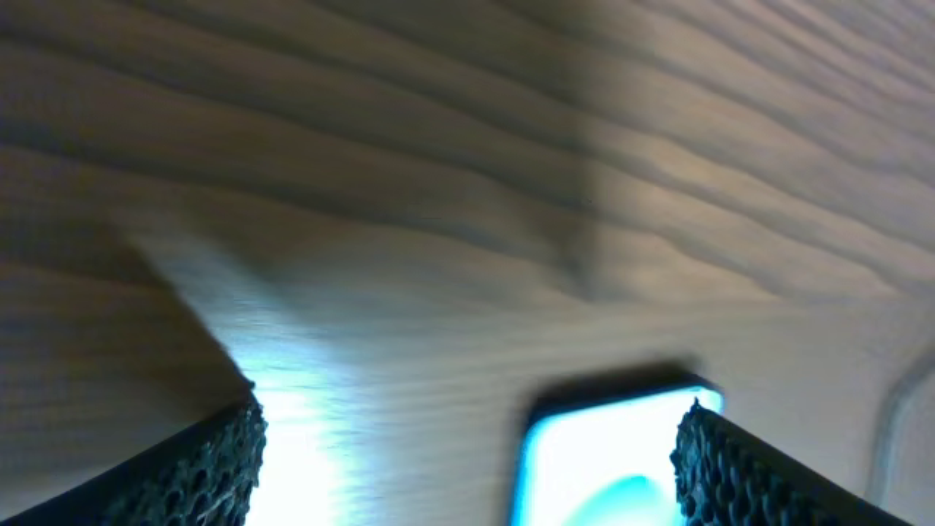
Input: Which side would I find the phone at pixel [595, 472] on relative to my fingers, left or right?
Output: For the phone at pixel [595, 472], it's right.
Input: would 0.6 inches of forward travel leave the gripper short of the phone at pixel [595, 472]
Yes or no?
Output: yes
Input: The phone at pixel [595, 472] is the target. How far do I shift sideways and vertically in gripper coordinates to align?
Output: Go 1.5 inches right and 1.8 inches down.
